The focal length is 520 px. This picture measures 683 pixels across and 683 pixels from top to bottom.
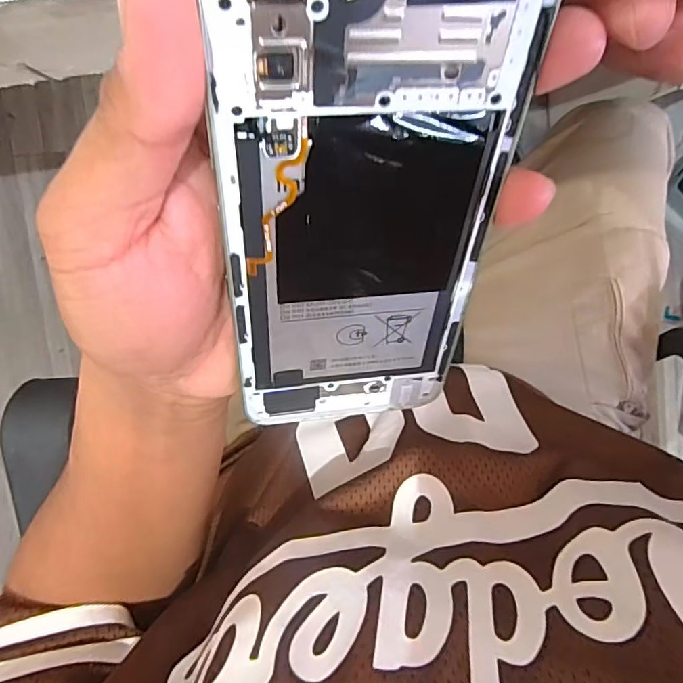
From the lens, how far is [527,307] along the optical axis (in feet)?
1.513

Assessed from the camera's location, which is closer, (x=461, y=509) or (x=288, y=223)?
(x=288, y=223)

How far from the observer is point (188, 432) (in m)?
0.214

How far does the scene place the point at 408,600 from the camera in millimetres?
207

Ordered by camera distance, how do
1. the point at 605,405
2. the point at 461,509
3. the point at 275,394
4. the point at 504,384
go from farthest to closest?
the point at 605,405, the point at 504,384, the point at 461,509, the point at 275,394

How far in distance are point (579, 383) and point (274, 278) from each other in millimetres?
379

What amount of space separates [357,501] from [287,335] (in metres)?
0.125

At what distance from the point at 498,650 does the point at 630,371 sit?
0.342m

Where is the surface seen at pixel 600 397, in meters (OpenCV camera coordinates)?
(0.221, 0.045, 0.454)

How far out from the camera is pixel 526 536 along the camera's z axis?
23.5 cm

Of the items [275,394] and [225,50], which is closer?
[225,50]

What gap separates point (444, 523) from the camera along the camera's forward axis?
0.813ft

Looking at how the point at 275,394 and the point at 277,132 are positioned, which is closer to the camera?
the point at 277,132

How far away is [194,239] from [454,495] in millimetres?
189

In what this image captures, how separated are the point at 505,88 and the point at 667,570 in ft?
0.593

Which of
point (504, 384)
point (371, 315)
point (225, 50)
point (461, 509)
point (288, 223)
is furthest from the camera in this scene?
point (504, 384)

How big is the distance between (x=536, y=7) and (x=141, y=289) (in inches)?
4.39

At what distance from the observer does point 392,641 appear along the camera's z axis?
0.192 m

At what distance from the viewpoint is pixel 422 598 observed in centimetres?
20.8

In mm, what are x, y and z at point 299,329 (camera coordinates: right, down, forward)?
(-14, -4, 168)

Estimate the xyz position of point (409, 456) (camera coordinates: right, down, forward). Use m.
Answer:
(0.034, 0.057, 0.270)

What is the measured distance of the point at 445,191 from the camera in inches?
5.38

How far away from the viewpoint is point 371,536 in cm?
24.1
